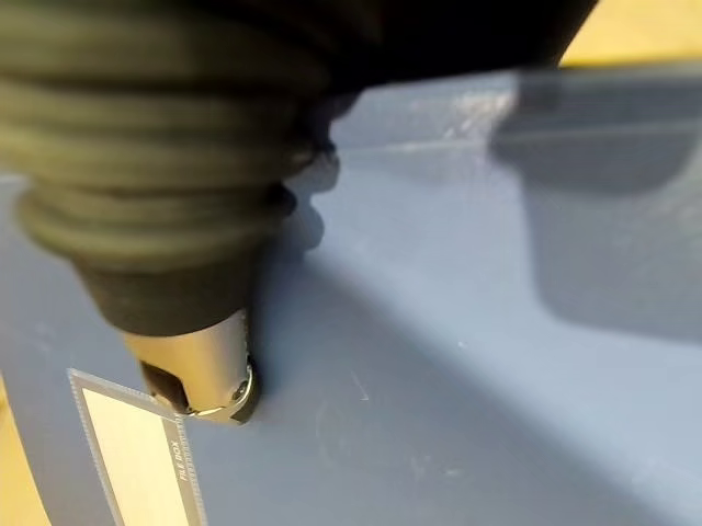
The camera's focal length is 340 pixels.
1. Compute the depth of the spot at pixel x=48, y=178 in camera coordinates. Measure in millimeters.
61 millimeters
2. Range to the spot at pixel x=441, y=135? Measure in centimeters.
6.3 centimeters
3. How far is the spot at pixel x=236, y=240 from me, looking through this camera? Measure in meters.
0.078 meters
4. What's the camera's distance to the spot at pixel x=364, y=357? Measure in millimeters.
98 millimeters
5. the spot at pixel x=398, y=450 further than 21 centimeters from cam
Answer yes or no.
no
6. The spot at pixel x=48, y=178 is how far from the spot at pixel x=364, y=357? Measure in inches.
3.2 inches
